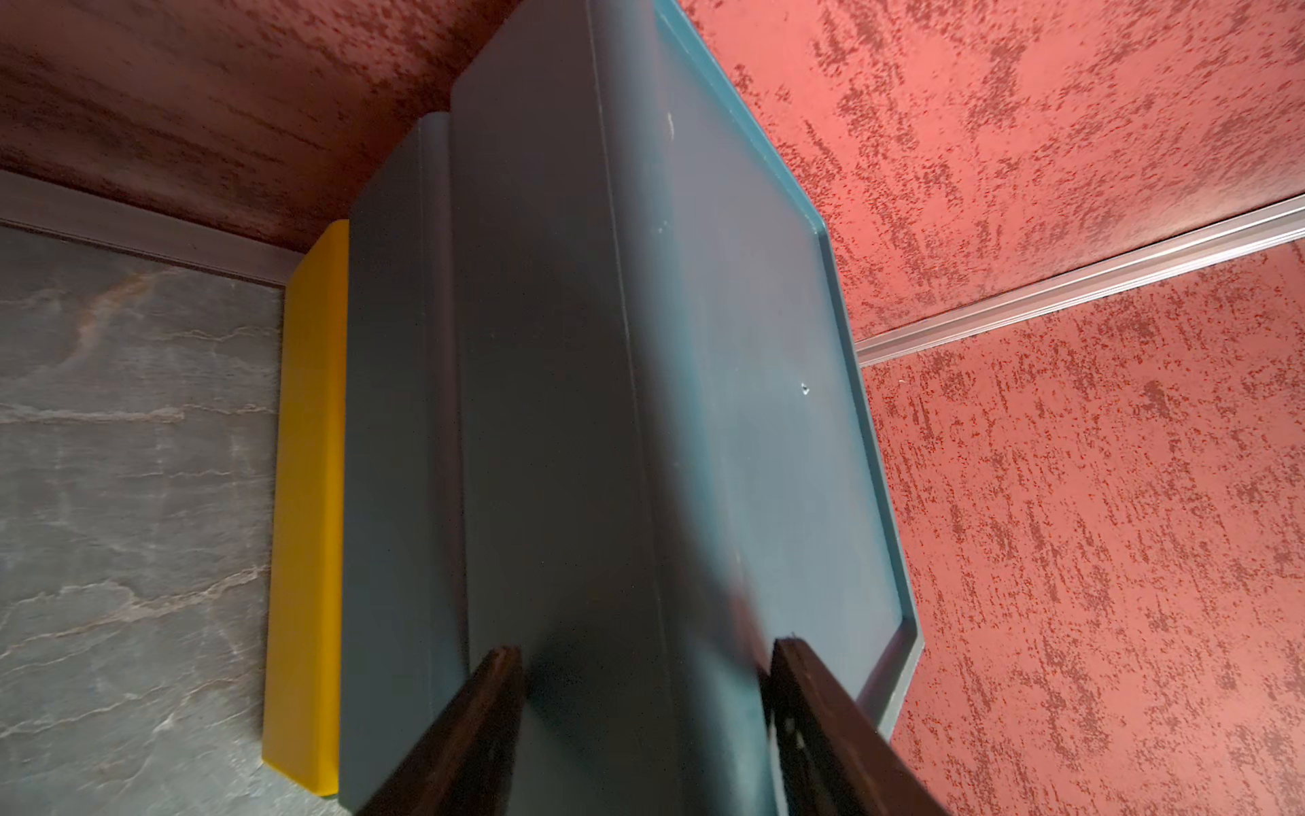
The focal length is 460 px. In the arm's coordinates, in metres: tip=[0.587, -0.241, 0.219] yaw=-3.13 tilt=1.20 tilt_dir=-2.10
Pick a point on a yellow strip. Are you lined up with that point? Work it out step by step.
Yellow strip: pixel (301, 704)
Where the gripper would land if it went straight down: (648, 663)
Error right in the image ~ -0.010 m
Error up in the image ~ -0.015 m
Image right, in the arm's axes = (cos(yaw), sin(yaw)) = (cos(-3.13), sin(-3.13)) = (-1.000, -0.012)
Image up, in the arm's axes = (-sin(yaw), cos(yaw)) = (0.012, -1.000)
Move = error right * image right + error up * image up = -0.010 * (-1.000, -0.012) + (-0.015) * (0.012, -1.000) = (0.010, 0.015) m
Target = tip + move = (0.587, -0.241) + (0.010, 0.015) = (0.597, -0.226) m
Distance to move = sqrt(0.010**2 + 0.015**2) = 0.018 m
Lined up (within 0.02 m)? 0.018 < 0.02, so yes
